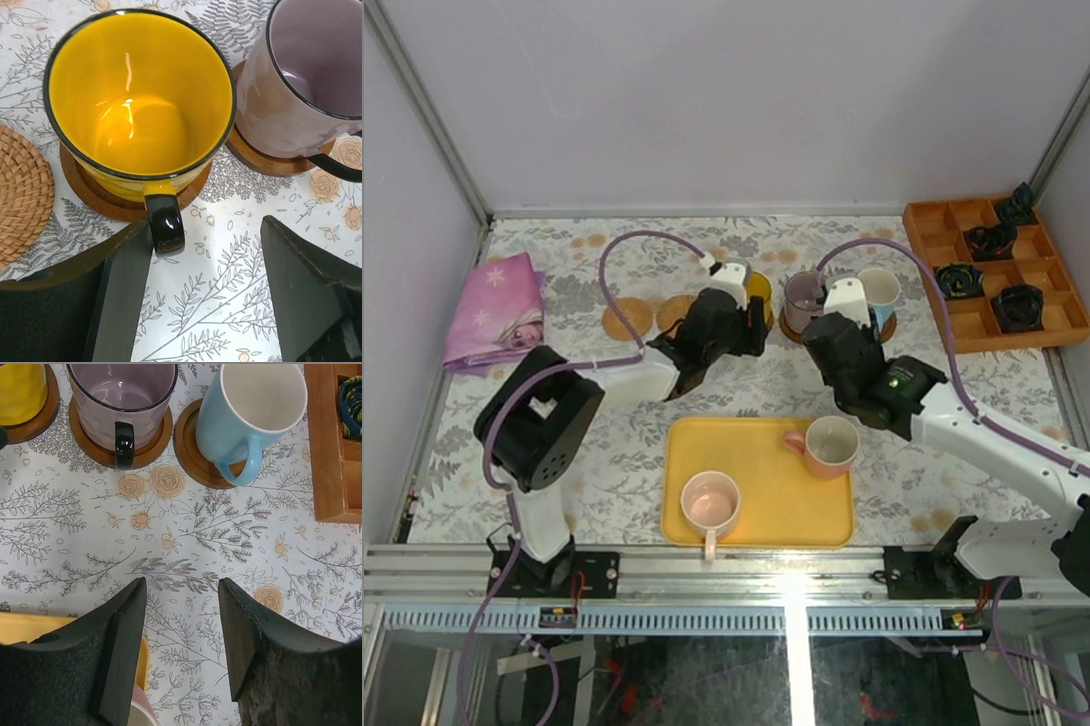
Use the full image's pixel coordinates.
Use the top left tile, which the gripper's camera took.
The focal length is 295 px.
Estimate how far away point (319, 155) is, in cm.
22.4
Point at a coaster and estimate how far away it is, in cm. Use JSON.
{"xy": [261, 158], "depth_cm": 23.4}
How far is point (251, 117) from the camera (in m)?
0.204
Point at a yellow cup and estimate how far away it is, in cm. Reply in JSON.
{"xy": [141, 90], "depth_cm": 19.6}
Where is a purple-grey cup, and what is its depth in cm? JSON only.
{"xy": [326, 68], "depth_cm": 22.7}
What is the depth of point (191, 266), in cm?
21.5
